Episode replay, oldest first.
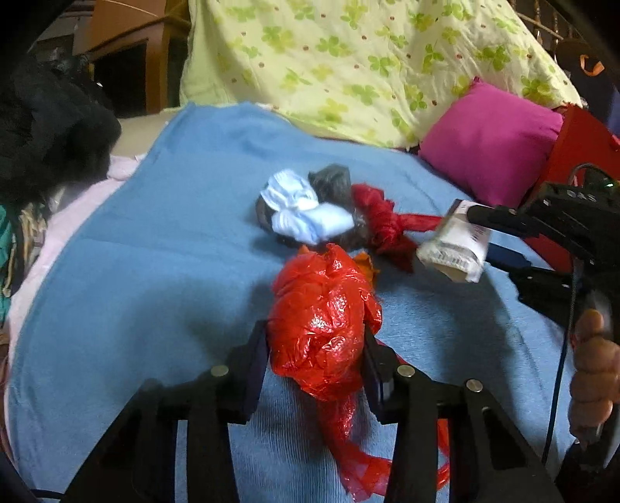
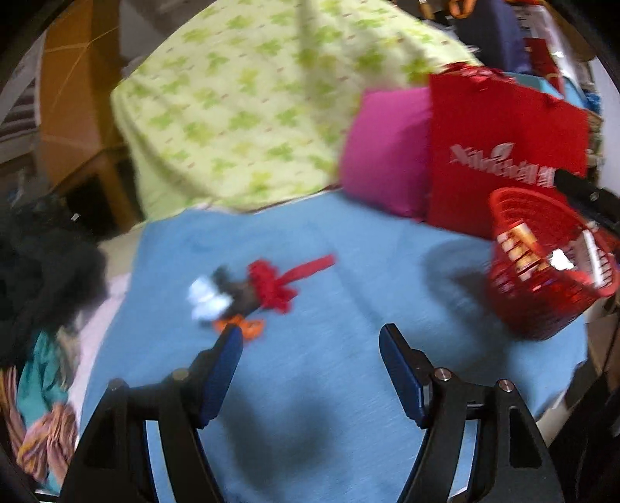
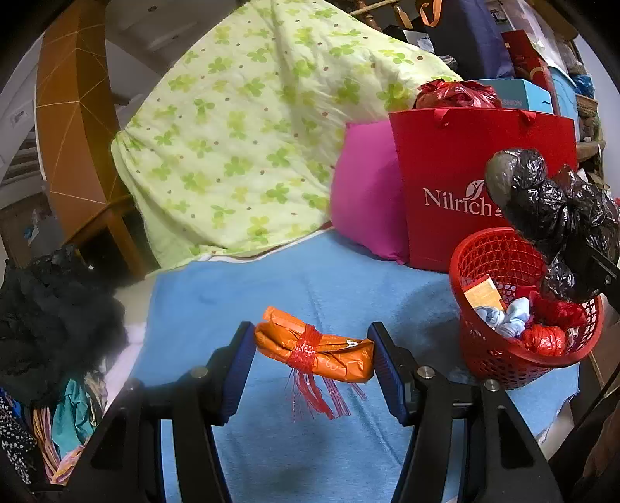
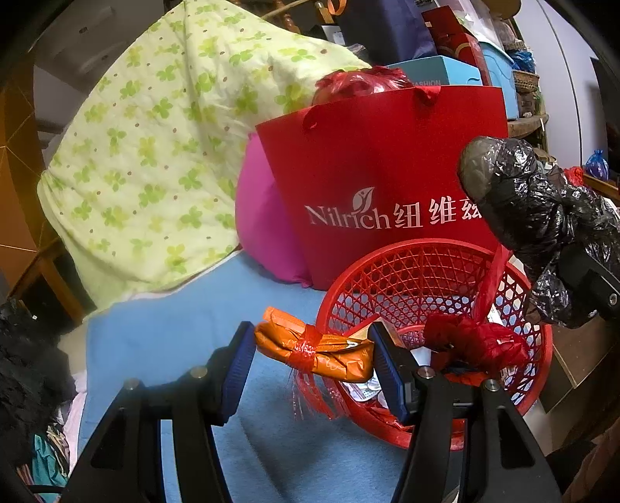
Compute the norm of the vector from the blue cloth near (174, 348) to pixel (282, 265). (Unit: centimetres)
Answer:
31.5 centimetres
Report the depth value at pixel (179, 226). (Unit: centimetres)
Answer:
84.7 centimetres
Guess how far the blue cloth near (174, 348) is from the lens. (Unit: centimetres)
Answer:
45.1 centimetres
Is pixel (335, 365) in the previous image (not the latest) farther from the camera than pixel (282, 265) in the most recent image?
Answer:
no
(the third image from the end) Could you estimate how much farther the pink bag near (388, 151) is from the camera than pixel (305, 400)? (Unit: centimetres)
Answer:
25.2 centimetres
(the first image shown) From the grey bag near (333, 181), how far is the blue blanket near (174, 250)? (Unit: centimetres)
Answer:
16.1 centimetres
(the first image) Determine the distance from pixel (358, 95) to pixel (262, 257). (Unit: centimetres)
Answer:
75.9 centimetres
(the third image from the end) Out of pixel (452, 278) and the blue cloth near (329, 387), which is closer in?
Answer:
the blue cloth near (329, 387)
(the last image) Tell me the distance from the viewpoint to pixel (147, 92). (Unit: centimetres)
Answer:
63.4 centimetres
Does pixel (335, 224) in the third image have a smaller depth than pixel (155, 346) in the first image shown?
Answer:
no
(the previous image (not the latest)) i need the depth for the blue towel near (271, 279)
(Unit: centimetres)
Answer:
64.0 centimetres
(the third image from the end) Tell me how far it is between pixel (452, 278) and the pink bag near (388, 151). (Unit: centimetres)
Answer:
32.2 centimetres
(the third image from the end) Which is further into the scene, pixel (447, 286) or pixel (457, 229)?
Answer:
pixel (457, 229)
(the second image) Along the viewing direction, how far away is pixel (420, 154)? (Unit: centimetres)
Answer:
42.6 centimetres
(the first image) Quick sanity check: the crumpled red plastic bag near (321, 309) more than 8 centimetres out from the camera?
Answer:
yes
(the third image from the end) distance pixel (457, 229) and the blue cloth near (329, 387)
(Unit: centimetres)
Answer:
39.4 centimetres
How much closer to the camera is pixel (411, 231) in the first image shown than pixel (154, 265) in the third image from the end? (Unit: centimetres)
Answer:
27.3 centimetres
